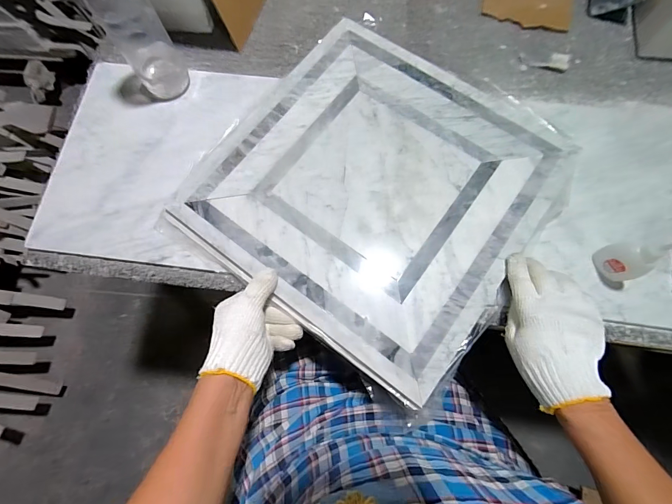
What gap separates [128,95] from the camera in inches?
20.49

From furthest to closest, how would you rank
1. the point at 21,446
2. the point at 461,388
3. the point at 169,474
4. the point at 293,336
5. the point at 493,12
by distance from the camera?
the point at 21,446 > the point at 493,12 > the point at 461,388 > the point at 293,336 > the point at 169,474

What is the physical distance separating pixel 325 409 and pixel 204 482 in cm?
19.2

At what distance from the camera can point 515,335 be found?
0.364m

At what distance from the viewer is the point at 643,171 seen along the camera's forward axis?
463mm

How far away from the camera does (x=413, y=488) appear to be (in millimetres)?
224

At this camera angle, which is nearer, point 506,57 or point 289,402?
point 289,402

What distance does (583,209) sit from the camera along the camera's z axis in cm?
44.5

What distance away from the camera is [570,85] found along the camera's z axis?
1.720 ft

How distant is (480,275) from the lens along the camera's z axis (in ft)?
1.344

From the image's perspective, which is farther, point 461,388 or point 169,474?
point 461,388

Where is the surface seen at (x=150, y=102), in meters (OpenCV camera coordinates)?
(-0.282, -0.226, 0.516)

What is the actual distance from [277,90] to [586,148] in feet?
1.457

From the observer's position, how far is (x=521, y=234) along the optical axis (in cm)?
42.6

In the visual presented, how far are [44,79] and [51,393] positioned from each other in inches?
49.74

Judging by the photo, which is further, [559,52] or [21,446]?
[21,446]

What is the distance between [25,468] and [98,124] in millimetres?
1264

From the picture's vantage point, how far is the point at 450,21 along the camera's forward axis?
1.857 ft

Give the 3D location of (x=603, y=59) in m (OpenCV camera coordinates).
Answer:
(0.425, -0.305, 0.539)

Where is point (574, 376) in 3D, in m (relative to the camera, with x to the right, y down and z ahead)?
(0.231, 0.122, 0.327)

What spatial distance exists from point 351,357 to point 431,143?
30.3 cm

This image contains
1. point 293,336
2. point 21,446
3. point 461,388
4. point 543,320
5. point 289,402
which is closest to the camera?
point 543,320

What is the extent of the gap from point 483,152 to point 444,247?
14.9 cm
